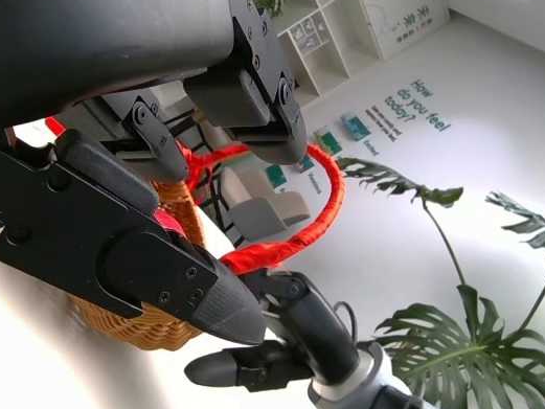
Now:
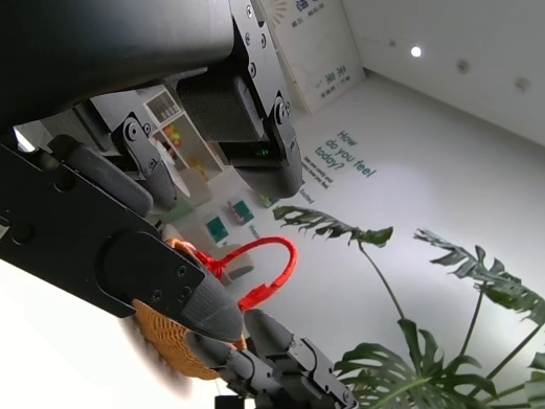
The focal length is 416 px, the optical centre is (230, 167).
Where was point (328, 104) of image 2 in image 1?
[405, 49]
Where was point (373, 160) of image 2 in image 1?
[449, 113]
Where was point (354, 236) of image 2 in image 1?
[418, 194]
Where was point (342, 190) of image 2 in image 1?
[410, 144]
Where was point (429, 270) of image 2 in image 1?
[499, 236]
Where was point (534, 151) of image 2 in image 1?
out of view
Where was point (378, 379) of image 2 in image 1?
[428, 340]
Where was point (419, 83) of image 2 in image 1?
[515, 28]
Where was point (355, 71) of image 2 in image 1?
[439, 13]
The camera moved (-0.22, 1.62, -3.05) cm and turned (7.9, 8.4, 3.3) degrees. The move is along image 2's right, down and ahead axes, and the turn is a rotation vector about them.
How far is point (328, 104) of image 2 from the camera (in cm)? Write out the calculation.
Same point in image 1: (405, 49)
Lens distortion: small
With the camera's turn undone = (405, 49) rotated by (-7.9, -8.4, -3.3) degrees = (328, 106)
Disparity in y = 106 - 104 = 2 px, too small to triangulate
Estimated depth: about 424.3 cm
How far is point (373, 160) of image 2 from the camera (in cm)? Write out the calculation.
Same point in image 1: (449, 113)
Lens distortion: small
With the camera's turn undone = (449, 113) rotated by (-7.9, -8.4, -3.3) degrees = (373, 162)
Disparity in y = 162 - 160 = 2 px, too small to triangulate
Estimated depth: about 343.4 cm
